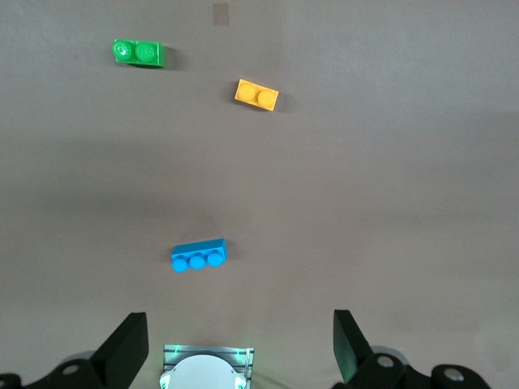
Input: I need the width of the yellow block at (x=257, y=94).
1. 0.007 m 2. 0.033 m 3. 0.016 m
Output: 2
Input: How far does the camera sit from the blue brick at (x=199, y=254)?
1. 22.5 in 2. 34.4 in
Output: 1
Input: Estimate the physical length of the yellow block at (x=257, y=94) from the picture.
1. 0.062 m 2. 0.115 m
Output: 1
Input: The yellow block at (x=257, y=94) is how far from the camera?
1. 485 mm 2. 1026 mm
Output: 1
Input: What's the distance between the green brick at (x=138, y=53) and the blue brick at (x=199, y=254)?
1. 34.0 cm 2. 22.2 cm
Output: 1
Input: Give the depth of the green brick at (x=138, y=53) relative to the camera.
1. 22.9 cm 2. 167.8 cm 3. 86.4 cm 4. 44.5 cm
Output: 4
